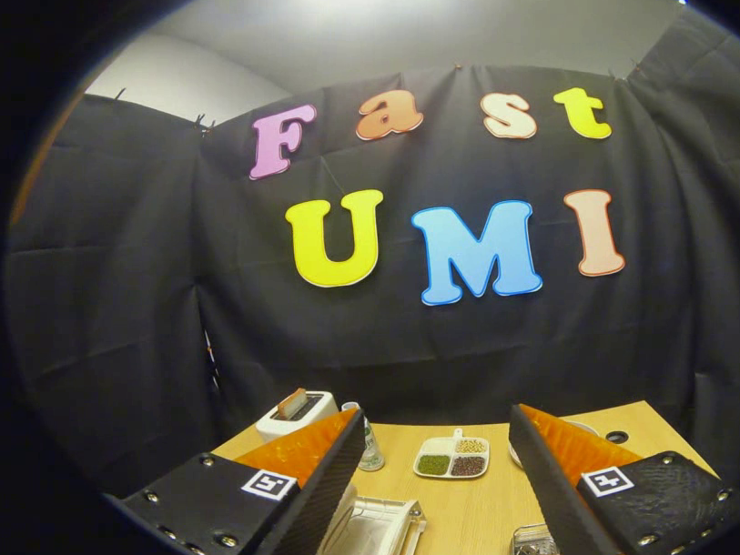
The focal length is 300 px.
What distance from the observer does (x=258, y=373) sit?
90.9cm

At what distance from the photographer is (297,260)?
0.87 metres

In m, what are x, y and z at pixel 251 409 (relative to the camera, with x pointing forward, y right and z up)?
(0.925, -0.461, -0.525)

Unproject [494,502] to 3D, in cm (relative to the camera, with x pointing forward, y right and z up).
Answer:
(34.3, 18.7, -45.9)

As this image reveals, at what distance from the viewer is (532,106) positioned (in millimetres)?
715

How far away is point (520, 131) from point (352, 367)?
0.96 m

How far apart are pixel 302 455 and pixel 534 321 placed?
800mm

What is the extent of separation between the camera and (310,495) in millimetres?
68

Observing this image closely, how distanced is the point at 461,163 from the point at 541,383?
0.78 meters

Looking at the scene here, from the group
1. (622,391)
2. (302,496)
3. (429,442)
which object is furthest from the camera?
(622,391)

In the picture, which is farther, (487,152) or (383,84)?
(383,84)

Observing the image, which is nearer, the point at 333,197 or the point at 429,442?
the point at 429,442

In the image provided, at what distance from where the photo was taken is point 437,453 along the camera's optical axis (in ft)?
1.75

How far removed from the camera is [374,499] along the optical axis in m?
0.36

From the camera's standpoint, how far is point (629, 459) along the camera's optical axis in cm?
5.3

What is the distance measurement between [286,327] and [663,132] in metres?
1.49

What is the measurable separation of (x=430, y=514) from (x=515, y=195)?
0.90 meters

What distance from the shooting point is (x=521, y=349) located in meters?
0.74

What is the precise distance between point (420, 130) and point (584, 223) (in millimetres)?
585

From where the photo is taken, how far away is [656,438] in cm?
30.9

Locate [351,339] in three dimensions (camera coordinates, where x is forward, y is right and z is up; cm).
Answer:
(84.0, -5.7, -20.2)

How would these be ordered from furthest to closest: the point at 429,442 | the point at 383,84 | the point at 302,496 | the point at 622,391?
the point at 383,84 → the point at 622,391 → the point at 429,442 → the point at 302,496

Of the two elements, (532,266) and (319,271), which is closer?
(532,266)
